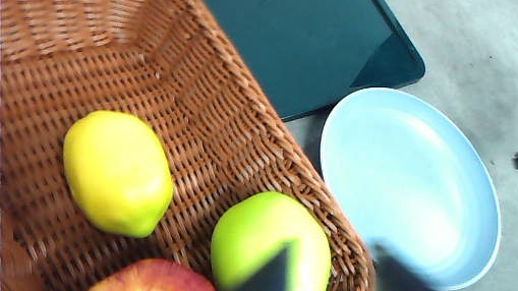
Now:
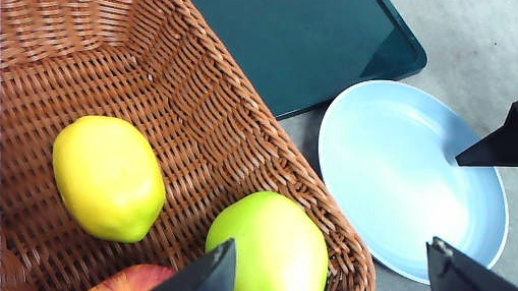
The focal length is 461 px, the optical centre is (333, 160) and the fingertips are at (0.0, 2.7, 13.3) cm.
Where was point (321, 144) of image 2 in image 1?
[322, 148]
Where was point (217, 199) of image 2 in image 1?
[220, 199]
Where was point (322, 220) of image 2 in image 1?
[324, 222]
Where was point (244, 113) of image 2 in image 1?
[251, 114]
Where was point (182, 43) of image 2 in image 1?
[192, 43]
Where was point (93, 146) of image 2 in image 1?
[106, 141]
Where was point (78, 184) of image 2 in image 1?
[89, 179]
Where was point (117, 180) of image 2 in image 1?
[128, 176]
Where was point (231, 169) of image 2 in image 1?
[236, 169]
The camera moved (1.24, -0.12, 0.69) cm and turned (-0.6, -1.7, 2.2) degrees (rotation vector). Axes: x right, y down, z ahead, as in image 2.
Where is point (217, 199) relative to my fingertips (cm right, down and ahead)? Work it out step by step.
In image 1: (220, 199)
Lens distortion: small
With the camera's turn undone = (220, 199) rotated by (0.6, 1.7, -2.2) degrees = (236, 198)
Parallax in x = 236 − 217 = 19 px
Pixels from centre = 236 − 333 = -97 px
Depth = (focal length × move right − pixels from centre × move ahead) ÷ parallax = (461 × 1.24 − (-97) × 0.69) ÷ 19 = (571.64 − (-66.93)) ÷ 19 = 638.57 ÷ 19 = 33.6 cm
Right of the camera = (x − centre x) × depth ÷ focal length = (217 − 333) × 33.6 ÷ 461 = -8.5 cm
Down from the camera = (y − centre y) × depth ÷ focal length = (199 − 160) × 33.6 ÷ 461 = 2.8 cm
From the fingertips = (right, down, depth) − fingertips = (-8.5, 2.8, 33.6) − (0.0, 2.7, 13.3) = (-8.5, 0.1, 20.3) cm
If I closed now, would that point be between the fingertips? no
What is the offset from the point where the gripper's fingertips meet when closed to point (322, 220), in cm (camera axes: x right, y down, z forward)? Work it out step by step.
In image 1: (324, 222)
Lens distortion: small
With the camera's turn undone = (324, 222) rotated by (0.6, 1.7, -2.2) degrees = (340, 217)
Parallax in x = 340 − 322 = 18 px
Pixels from centre = 340 − 333 = 7 px
Depth = (focal length × move right − pixels from centre × move ahead) ÷ parallax = (461 × 1.24 − 7 × 0.69) ÷ 18 = (571.64 − 4.83) ÷ 18 = 566.81 ÷ 18 = 31.5 cm
Right of the camera = (x − centre x) × depth ÷ focal length = (322 − 333) × 31.5 ÷ 461 = -0.8 cm
Down from the camera = (y − centre y) × depth ÷ focal length = (220 − 160) × 31.5 ÷ 461 = 4.1 cm
From the fingertips = (right, down, depth) − fingertips = (-0.8, 4.1, 31.5) − (0.0, 2.7, 13.3) = (-0.8, 1.4, 18.2) cm
If I closed now, would that point be between the fingertips? no
